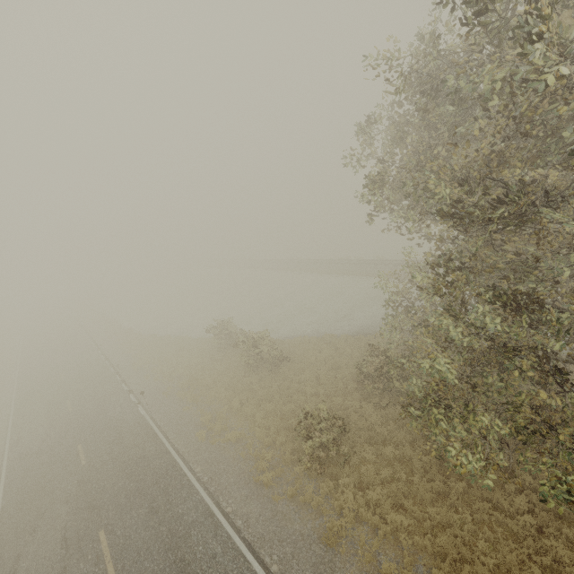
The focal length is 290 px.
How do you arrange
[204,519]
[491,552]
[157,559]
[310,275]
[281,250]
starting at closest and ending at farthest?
[491,552] → [157,559] → [204,519] → [310,275] → [281,250]

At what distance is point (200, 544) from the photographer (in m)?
10.4

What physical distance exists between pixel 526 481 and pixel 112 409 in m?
23.0

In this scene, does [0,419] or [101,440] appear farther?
[0,419]

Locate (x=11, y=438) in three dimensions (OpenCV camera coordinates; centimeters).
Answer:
(-1898, 1040, 1975)

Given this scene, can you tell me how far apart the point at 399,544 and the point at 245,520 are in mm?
5604

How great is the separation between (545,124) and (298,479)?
13.9m

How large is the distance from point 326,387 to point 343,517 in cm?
708

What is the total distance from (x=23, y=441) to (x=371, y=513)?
22.2 meters

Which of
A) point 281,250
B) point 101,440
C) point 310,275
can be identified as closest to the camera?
point 101,440

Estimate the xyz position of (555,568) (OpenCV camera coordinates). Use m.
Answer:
(7.52, 7.87, 8.03)

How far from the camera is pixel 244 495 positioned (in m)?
12.1

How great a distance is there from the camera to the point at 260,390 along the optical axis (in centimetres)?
1798

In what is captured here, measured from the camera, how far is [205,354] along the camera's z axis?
82.1 feet

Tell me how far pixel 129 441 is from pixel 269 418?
27.3 ft

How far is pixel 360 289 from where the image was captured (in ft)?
110

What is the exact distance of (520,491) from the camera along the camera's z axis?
10125 mm

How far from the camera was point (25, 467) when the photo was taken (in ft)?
54.1

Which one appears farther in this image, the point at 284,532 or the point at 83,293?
the point at 83,293

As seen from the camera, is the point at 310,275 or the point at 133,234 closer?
the point at 310,275
